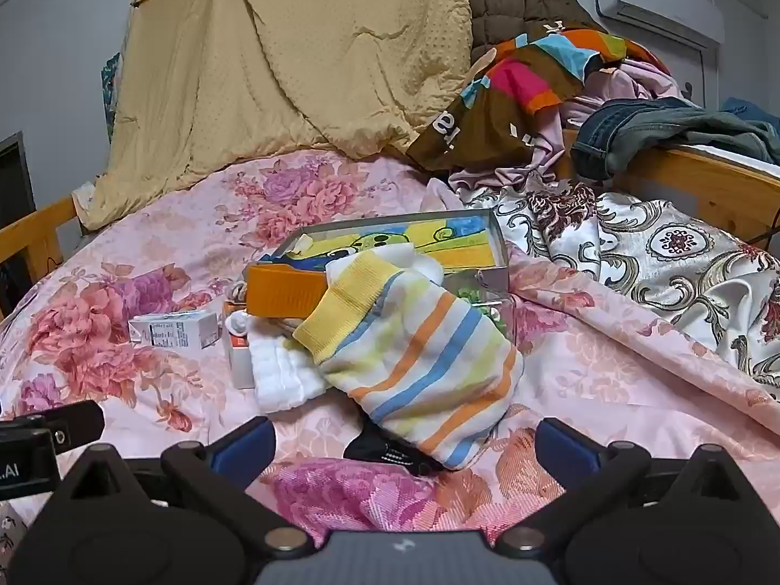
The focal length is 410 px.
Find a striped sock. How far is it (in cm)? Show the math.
Pixel: (416, 357)
Edge pixels: (327, 282), (501, 419)
Size in the image = sqrt((501 - 327)**2 + (419 - 282)**2) = 221 px
True size ~ 17.1 cm
Distance from the camera = focal length * true size / size in the image = 410 * 17.1 / 221 = 31.7 cm
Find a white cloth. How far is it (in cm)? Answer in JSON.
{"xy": [283, 374], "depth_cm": 32.3}
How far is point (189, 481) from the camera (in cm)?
6.9
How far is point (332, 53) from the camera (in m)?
1.038
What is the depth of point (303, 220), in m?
0.833
